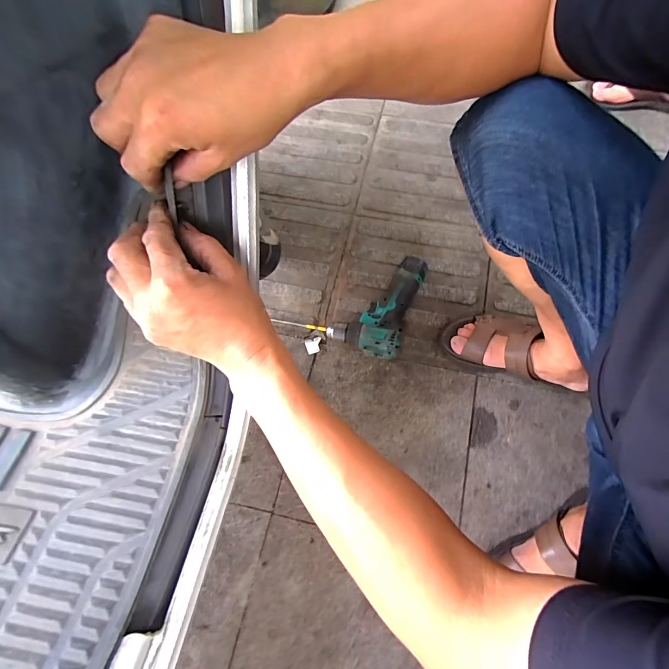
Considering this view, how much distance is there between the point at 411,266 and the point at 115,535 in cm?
56.4

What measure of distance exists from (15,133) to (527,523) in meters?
0.733

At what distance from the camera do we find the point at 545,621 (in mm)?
182

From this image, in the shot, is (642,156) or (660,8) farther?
(642,156)

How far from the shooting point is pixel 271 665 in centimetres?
55.7

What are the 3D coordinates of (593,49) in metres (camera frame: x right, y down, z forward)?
(0.186, -0.204, 0.237)

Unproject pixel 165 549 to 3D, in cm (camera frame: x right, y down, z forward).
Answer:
(-14.8, 19.1, 35.0)

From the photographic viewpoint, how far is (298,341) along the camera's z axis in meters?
0.710

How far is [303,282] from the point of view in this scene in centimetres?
74.5

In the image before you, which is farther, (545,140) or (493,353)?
(493,353)

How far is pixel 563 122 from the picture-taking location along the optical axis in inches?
11.23

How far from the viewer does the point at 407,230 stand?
2.494 ft

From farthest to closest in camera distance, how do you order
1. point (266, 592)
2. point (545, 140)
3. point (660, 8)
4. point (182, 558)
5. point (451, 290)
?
point (451, 290), point (266, 592), point (182, 558), point (545, 140), point (660, 8)

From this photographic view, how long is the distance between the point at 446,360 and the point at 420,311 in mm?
107

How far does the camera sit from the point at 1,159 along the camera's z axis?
9.81 inches

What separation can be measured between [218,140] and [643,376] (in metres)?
0.316

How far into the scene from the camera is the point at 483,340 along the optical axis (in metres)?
0.619

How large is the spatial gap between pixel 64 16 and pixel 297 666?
2.468 ft

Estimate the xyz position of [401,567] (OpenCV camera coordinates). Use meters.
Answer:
(0.044, 0.146, 0.232)

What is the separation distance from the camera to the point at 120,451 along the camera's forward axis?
382mm

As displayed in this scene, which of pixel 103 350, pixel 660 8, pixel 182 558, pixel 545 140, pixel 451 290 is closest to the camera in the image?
pixel 660 8

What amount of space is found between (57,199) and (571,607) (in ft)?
1.369

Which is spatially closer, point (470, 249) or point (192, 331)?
point (192, 331)
